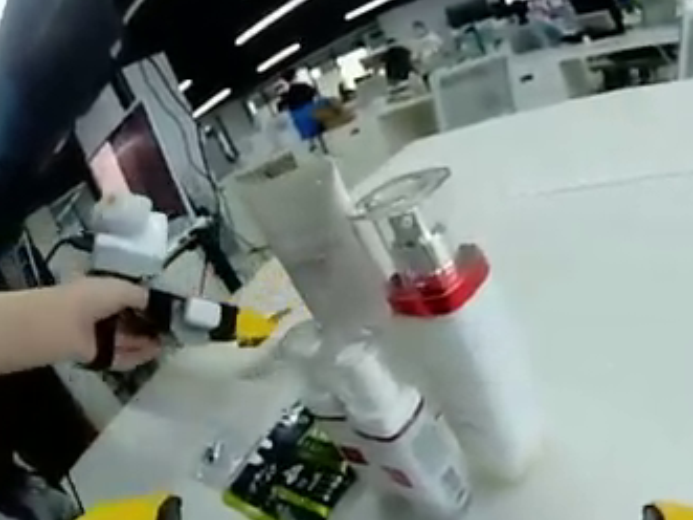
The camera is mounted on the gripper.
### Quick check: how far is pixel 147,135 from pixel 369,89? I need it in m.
4.477 m

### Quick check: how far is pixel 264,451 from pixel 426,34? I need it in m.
5.351 m

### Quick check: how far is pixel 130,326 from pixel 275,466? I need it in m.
0.173 m

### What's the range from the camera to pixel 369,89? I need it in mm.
4775 mm

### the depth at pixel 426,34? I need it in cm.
474.4 cm

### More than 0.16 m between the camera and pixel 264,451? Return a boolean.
True

